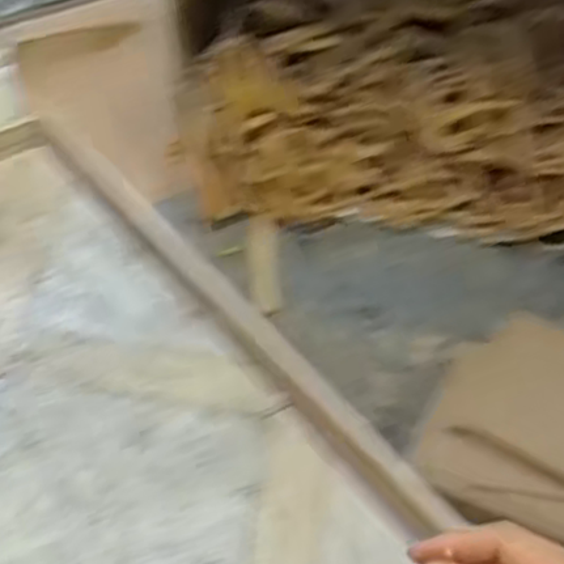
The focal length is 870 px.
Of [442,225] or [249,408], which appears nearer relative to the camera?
[249,408]

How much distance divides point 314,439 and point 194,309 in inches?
4.74

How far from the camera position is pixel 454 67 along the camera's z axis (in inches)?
25.19

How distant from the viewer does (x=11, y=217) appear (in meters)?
0.61

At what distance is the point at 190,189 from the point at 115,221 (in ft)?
0.19

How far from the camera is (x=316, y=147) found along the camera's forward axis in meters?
0.64

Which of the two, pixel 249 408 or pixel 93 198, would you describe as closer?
pixel 249 408

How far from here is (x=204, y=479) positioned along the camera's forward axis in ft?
1.58

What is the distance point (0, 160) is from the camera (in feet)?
2.12

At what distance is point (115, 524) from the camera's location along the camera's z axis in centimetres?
45.4

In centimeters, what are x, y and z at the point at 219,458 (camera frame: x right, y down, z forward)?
(-3.6, 10.2, 49.3)

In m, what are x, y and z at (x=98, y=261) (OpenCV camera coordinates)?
(-0.125, -0.014, 0.590)

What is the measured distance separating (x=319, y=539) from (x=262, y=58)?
0.33 m

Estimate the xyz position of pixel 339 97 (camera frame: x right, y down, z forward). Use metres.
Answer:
(0.036, -0.120, 0.624)

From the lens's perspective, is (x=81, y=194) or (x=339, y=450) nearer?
(x=339, y=450)

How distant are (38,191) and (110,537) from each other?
0.28 metres

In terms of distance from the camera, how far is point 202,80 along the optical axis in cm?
60.2

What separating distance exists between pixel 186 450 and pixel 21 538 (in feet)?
0.35

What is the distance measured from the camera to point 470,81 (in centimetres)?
63.5

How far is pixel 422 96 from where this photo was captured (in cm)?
63.7

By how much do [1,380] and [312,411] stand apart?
0.19 meters
